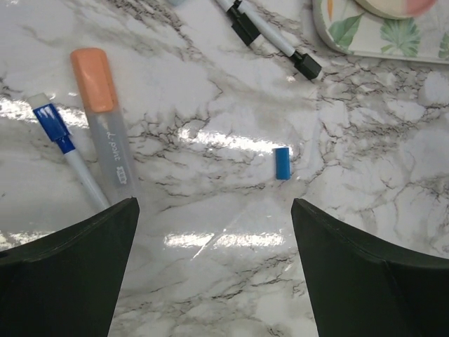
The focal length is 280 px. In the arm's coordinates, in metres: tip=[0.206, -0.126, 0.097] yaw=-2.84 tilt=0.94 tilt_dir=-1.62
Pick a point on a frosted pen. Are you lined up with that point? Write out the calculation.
Frosted pen: pixel (89, 61)
Where the gripper would land if lowered straight down: (174, 193)
Offset right in the image ~ -0.062 m
Offset up in the image ~ 0.093 m
Image right, in the arm's axes = (cos(yaw), sin(yaw)) = (cos(-2.84), sin(-2.84)) = (-0.955, -0.297)
Image up, in the arm's axes = (-sin(yaw), cos(yaw)) = (0.297, -0.955)
Move = offset right * image right + offset up * image up = -0.062 * (-0.955, -0.297) + 0.093 * (0.297, -0.955) = (0.087, -0.070) m
Goal = tip + move = (0.206, -0.126) + (0.087, -0.070) = (0.293, -0.196) m
Distance to move = sqrt(0.087**2 + (-0.070)**2) = 0.112 m
Lined up (within 0.02 m)? 0.112 >= 0.02, so no
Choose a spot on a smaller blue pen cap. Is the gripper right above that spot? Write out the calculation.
Smaller blue pen cap: pixel (49, 117)
Where the gripper would land if lowered straight down: (174, 193)
Offset right in the image ~ -0.087 m
Offset up in the image ~ 0.054 m
Image right, in the arm's axes = (cos(yaw), sin(yaw)) = (cos(-2.84), sin(-2.84)) = (-0.955, -0.297)
Image up, in the arm's axes = (-sin(yaw), cos(yaw)) = (0.297, -0.955)
Move = offset right * image right + offset up * image up = -0.087 * (-0.955, -0.297) + 0.054 * (0.297, -0.955) = (0.099, -0.026) m
Goal = tip + move = (0.206, -0.126) + (0.099, -0.026) = (0.305, -0.152) m
Distance to move = sqrt(0.099**2 + (-0.026)**2) = 0.102 m
Lined up (within 0.02 m)? 0.102 >= 0.02, so no
